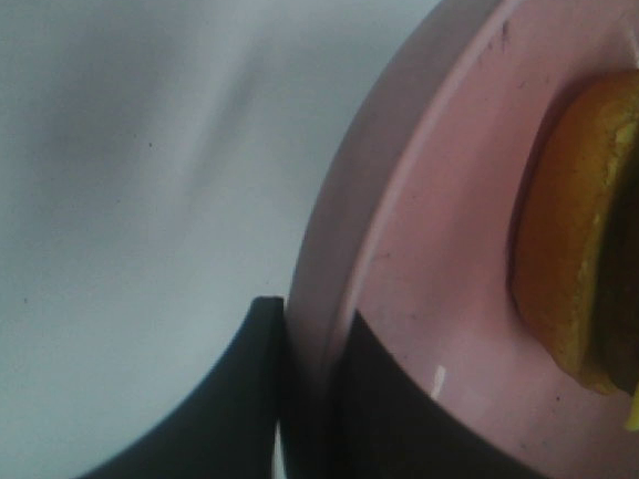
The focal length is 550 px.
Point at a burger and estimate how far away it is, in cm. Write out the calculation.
Pixel: (576, 248)
Edge pixels: (580, 93), (580, 383)
Size in the image = 383 − 93 = 290 px
Actual size ≈ 7.7 cm
Depth = focal length × actual size ÷ size in the image = 550 × 7.7 ÷ 290 = 14.6 cm
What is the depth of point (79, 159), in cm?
21.1
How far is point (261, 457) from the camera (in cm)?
6.2
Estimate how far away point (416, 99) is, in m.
0.085
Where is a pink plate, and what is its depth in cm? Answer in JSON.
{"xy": [410, 269], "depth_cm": 13.1}
